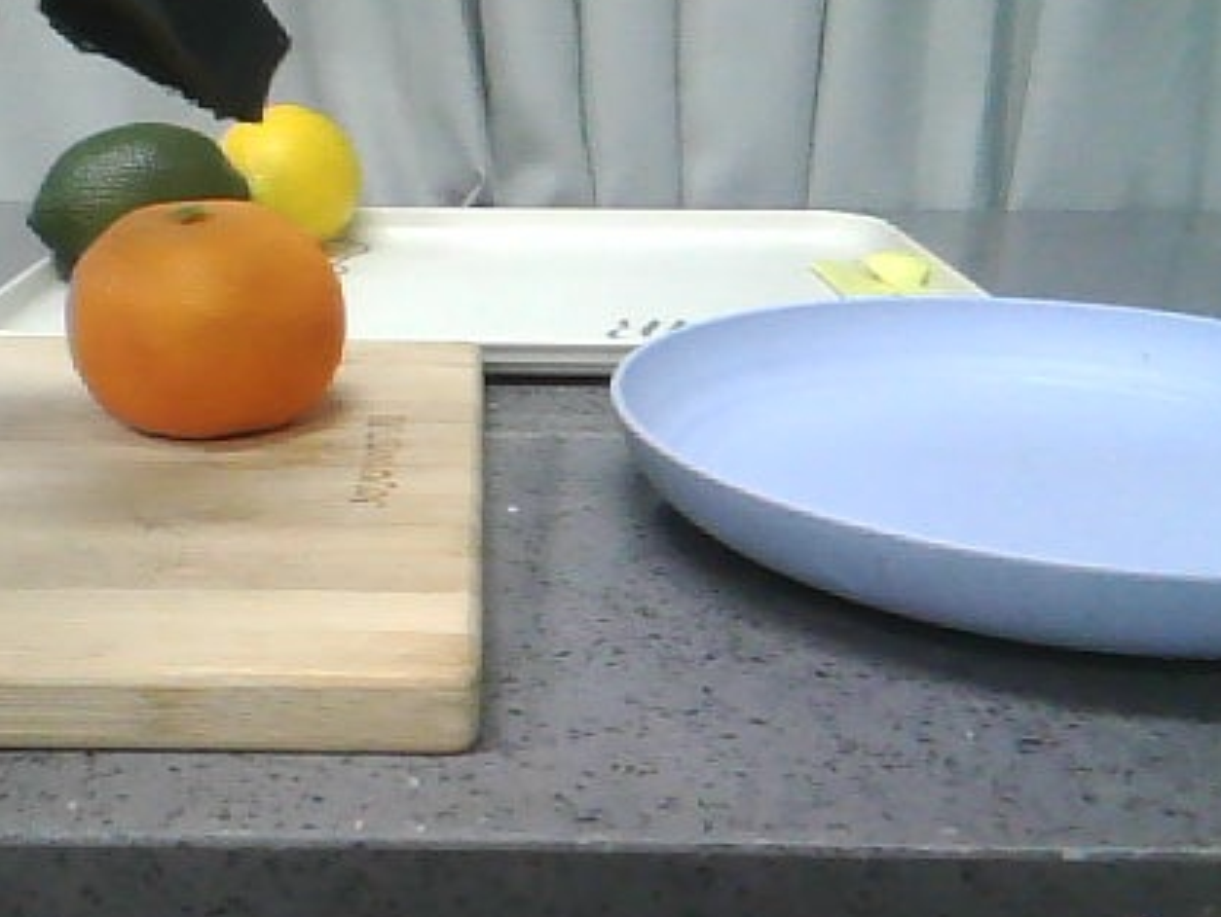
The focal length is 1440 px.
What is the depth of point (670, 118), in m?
0.811
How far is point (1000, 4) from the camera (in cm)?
81.9
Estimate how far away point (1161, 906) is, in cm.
24.6
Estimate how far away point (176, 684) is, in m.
0.262
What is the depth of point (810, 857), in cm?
24.3
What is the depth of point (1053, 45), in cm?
78.8
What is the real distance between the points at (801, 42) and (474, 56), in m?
0.180
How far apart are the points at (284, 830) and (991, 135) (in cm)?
74.7
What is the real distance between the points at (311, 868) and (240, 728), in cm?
3.2
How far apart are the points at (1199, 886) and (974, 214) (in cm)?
67.8
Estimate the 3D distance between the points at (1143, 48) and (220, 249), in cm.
66.4
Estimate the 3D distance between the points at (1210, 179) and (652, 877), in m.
0.784
